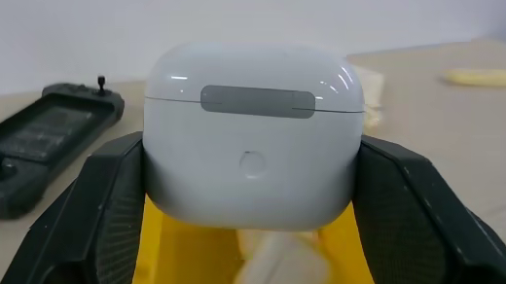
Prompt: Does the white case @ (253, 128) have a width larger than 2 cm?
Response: yes

